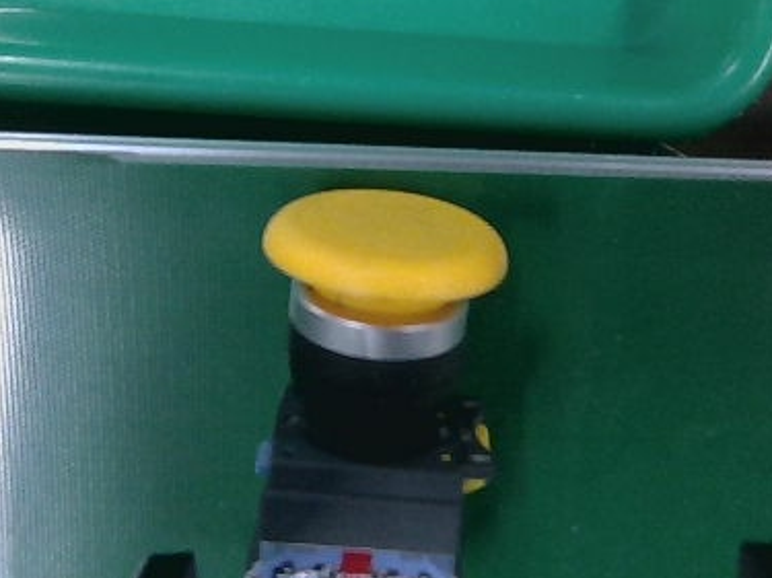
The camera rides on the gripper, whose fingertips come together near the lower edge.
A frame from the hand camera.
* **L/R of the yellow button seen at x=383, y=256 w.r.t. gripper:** left
